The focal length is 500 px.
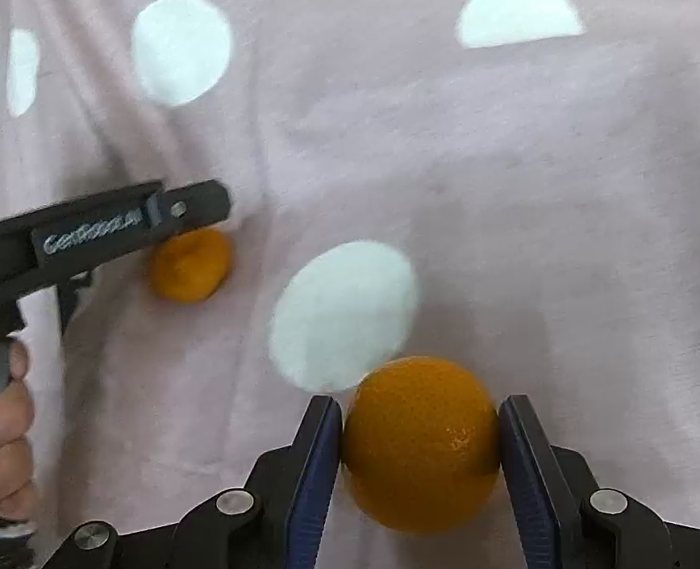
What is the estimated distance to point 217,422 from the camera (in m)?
0.21

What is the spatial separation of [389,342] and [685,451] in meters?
0.11

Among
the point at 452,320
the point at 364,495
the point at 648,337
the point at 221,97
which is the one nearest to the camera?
the point at 364,495

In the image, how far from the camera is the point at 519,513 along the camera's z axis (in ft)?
0.29

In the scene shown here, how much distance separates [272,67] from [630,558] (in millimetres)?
269

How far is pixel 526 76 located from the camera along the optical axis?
20.4cm

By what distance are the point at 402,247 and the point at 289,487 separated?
141mm

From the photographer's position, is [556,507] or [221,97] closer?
[556,507]

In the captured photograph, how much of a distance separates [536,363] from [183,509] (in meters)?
0.15

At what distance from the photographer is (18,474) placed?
0.12 meters

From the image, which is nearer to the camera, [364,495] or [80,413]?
[364,495]

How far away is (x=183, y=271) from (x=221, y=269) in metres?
0.02

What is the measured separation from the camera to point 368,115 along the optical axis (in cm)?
23.7

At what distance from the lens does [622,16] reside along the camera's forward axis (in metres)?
0.22

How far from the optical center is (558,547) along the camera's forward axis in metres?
0.07

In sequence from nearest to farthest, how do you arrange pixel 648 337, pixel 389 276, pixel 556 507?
pixel 556 507 → pixel 648 337 → pixel 389 276

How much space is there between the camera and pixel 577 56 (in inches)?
7.62

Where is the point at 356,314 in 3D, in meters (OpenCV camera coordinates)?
(0.002, 0.012, 0.205)

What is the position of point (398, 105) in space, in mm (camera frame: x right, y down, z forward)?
(22, -87, 230)

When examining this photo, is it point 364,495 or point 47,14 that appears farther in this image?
point 47,14

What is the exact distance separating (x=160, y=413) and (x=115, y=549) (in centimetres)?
15.4

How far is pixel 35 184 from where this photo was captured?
0.30 metres

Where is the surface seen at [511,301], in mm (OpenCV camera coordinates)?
(59, 6, 176)
